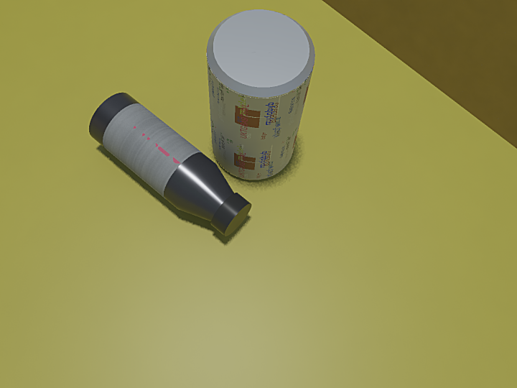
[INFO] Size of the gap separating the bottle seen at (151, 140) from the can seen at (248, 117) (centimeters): 0.8
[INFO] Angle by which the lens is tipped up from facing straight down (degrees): 24
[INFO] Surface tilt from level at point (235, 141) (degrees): 90
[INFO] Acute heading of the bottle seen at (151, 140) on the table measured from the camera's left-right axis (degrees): 40
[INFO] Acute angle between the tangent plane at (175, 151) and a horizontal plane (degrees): 10
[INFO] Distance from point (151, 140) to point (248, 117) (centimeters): 8.6
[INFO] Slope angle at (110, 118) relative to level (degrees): 20
